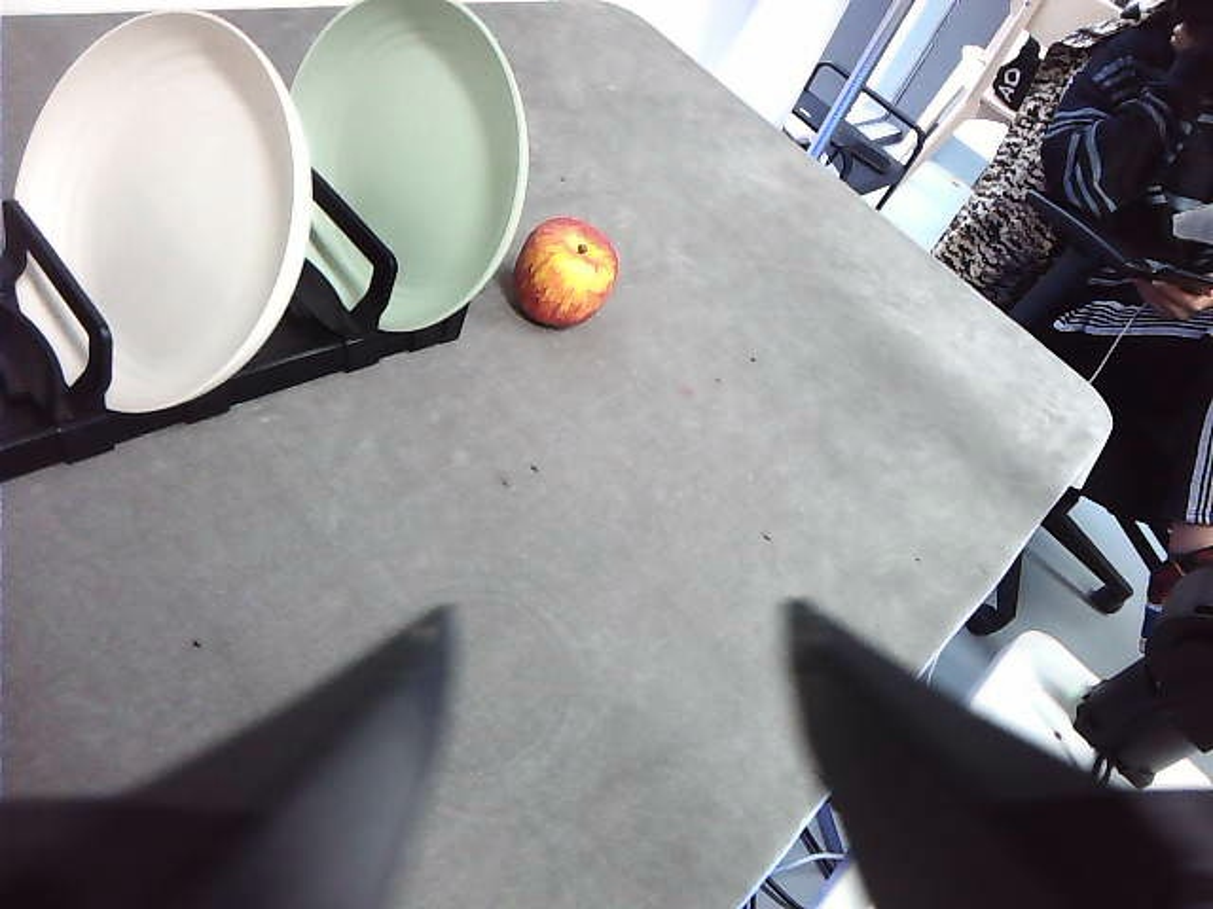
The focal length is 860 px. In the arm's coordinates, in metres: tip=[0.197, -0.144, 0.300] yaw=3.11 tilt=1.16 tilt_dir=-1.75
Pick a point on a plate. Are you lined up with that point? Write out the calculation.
Plate: at (165, 169)
Spot straight below the gripper: below the image
Error right in the image: about -0.191 m
Error up in the image: about 0.351 m
Image right, in the arm's axes = (cos(yaw), sin(yaw)) = (cos(3.11), sin(3.11)) = (-1.000, 0.032)
Image up, in the arm's axes = (-sin(yaw), cos(yaw)) = (-0.032, -1.000)
Move = error right * image right + error up * image up = -0.191 * (-1.000, 0.032) + 0.351 * (-0.032, -1.000) = (0.180, -0.357) m
Goal = tip + move = (0.197, -0.144) + (0.180, -0.357) = (0.377, -0.501) m
Length of the move = sqrt(0.180^2 + (-0.357)^2) = 0.400 m
Lined up (within 0.02 m)? 0.400 >= 0.02, so no
